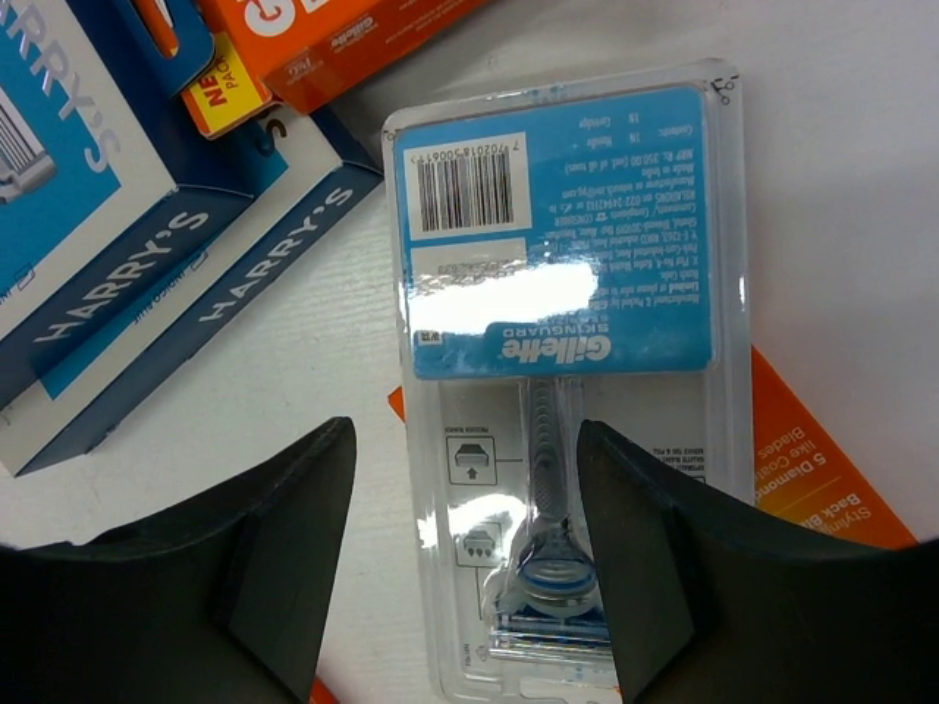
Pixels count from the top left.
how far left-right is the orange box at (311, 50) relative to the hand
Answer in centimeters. 3.8 centimeters left
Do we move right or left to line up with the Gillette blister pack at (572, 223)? right
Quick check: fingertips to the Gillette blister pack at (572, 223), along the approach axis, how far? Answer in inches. about 1.7 inches
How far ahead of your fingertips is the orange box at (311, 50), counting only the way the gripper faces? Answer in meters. about 0.075 meters
